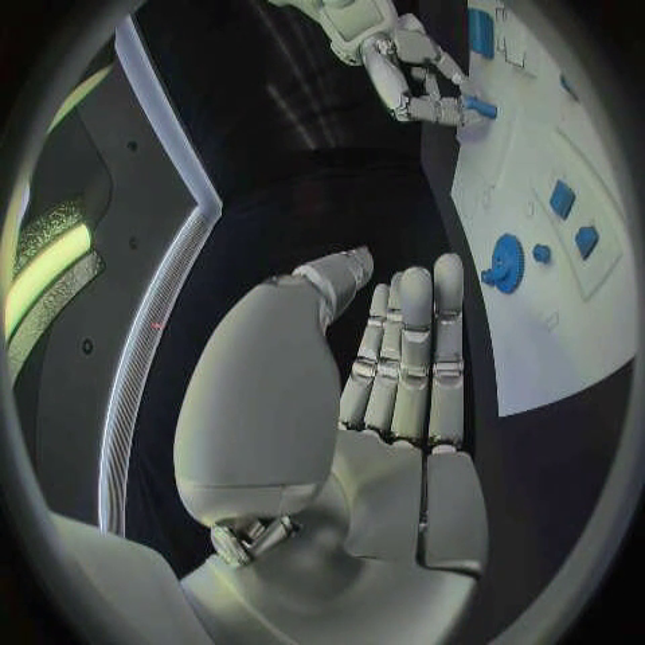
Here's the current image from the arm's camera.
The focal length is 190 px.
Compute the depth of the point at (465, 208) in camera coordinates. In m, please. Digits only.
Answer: 0.282
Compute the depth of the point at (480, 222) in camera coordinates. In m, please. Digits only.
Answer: 0.230
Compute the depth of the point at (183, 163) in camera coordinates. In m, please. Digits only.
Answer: 1.186
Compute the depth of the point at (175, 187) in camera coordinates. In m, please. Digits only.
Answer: 1.134
